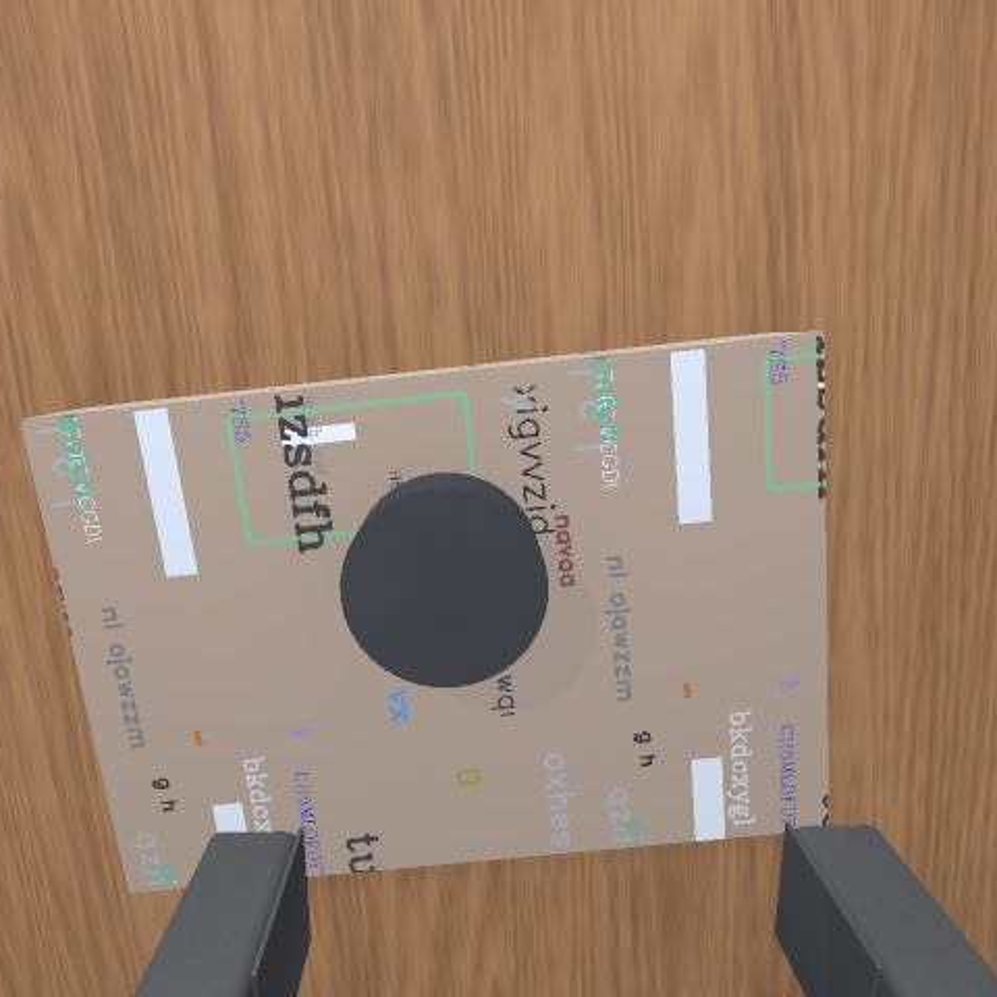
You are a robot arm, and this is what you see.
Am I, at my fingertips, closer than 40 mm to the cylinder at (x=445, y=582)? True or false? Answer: False
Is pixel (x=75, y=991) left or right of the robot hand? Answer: Left
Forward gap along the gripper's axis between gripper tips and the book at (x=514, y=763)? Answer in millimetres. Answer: About 85 mm
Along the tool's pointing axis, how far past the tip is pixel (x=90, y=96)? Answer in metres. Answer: About 0.124 m
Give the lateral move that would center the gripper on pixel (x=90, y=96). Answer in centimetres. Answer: 10.8 cm left
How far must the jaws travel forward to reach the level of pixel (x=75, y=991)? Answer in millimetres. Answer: About 118 mm
